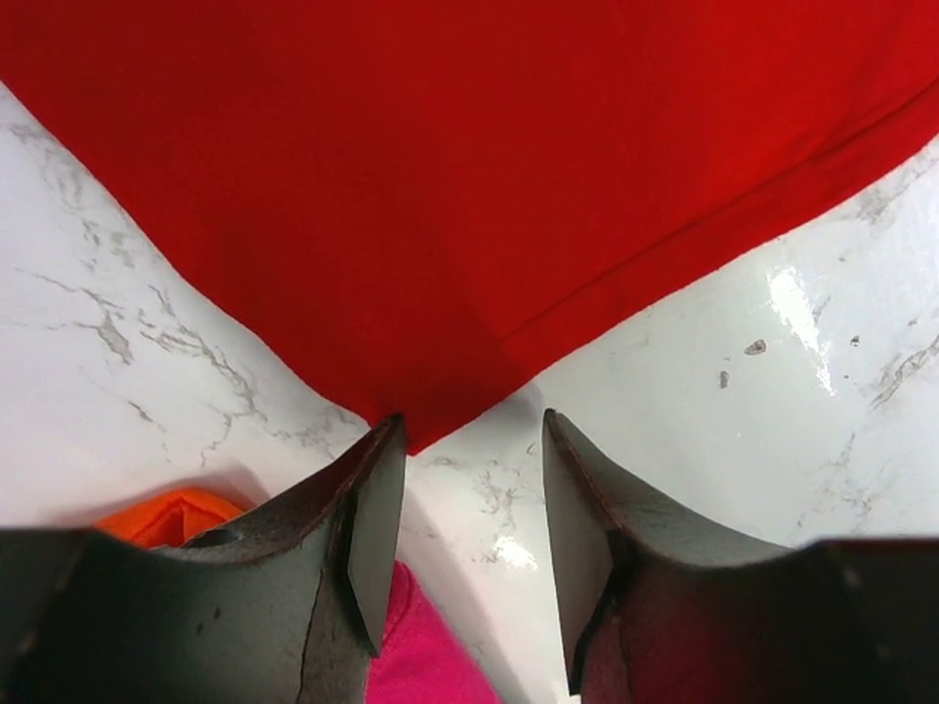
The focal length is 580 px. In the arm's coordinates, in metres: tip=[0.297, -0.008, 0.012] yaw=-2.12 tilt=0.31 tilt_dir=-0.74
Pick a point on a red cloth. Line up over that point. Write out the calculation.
Red cloth: pixel (429, 191)
Going straight down, the gripper lands at: (470, 418)
Error right in the picture ≈ -0.008 m
Error up in the picture ≈ 0.061 m
Picture right, in the arm's axes = (cos(yaw), sin(yaw)) = (cos(-2.12), sin(-2.12)) = (-0.522, -0.853)
Picture up, in the arm's axes = (-sin(yaw), cos(yaw)) = (0.853, -0.522)
Move = error right * picture right + error up * picture up = -0.008 * (-0.522, -0.853) + 0.061 * (0.853, -0.522) = (0.056, -0.025) m
Target = tip + move = (0.297, -0.008) + (0.056, -0.025) = (0.353, -0.033) m
Distance to move = sqrt(0.056^2 + (-0.025)^2) = 0.061 m
Already lined up (within 0.02 m)? 0.061 >= 0.02, so no
